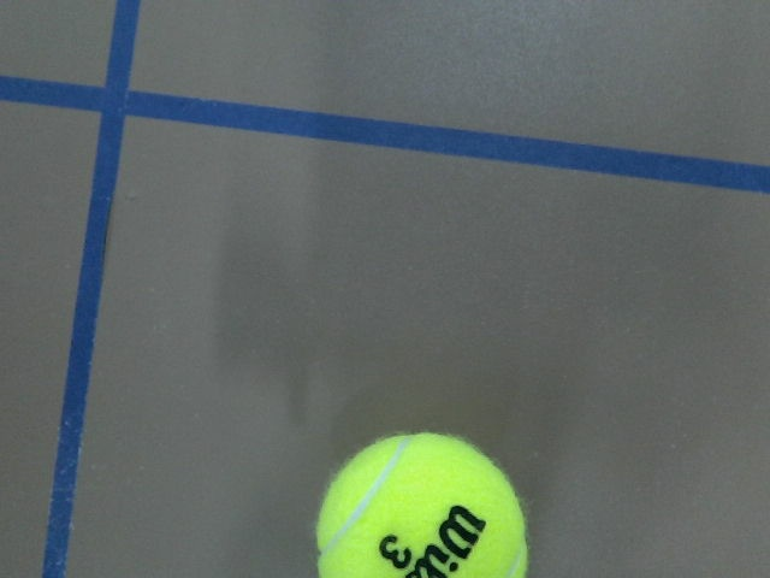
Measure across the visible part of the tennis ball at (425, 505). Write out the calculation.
Real size: about 6.3 cm
Endpoints: (323, 505), (517, 505)
Size in pixels = 517 - 323 = 194 px
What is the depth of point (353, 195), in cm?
22.1
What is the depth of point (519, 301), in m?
0.217
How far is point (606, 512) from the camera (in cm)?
21.7
